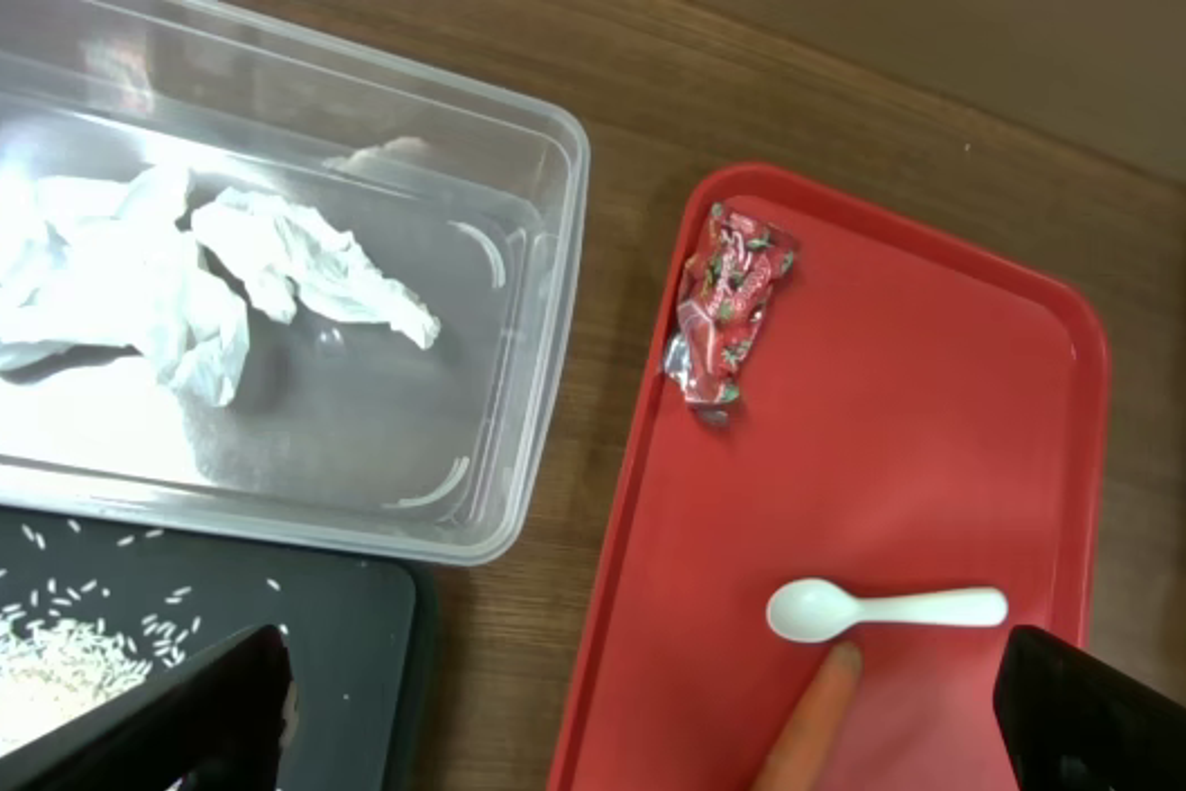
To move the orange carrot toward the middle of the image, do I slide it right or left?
left
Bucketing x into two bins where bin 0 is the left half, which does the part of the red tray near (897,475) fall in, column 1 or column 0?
column 1
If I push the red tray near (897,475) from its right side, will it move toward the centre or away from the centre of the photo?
toward the centre
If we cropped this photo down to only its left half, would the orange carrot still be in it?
no
